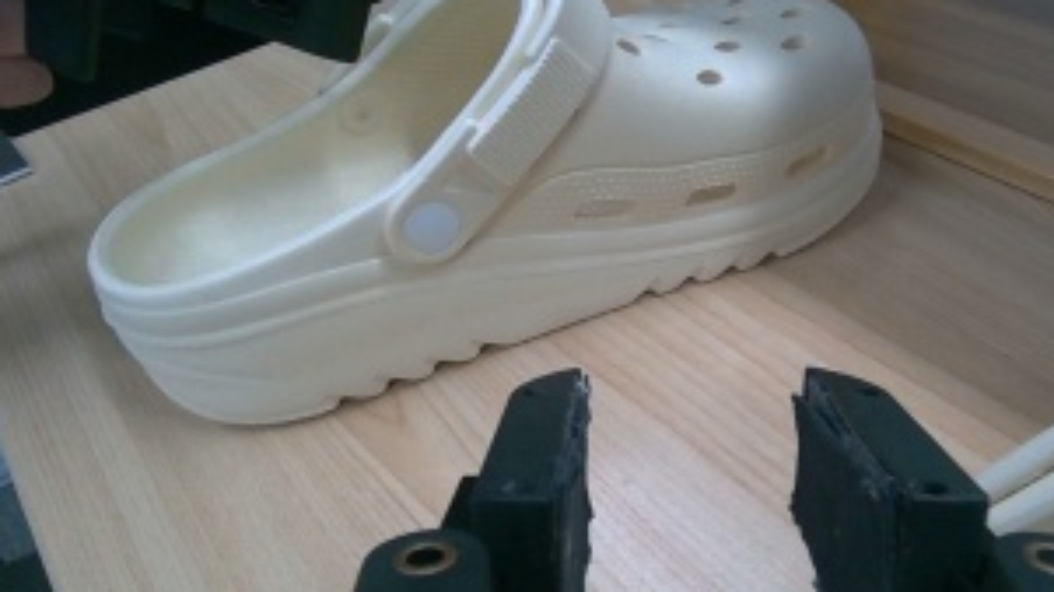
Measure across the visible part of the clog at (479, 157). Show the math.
Actual size ≈ 24.5 cm
Edge pixels: (95, 290), (857, 28)
Apparent size = √((857 - 95)² + (290 - 28)²) = 806 px
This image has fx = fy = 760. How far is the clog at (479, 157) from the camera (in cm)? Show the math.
Distance = focal length × actual size / apparent size = 760 × 24.5 / 806 = 23.1 cm
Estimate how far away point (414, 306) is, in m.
0.23
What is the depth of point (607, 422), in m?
0.23
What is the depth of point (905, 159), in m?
0.31
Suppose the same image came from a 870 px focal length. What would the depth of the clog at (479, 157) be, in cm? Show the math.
Distance = focal length × actual size / apparent size = 870 × 24.5 / 806 = 26.4 cm
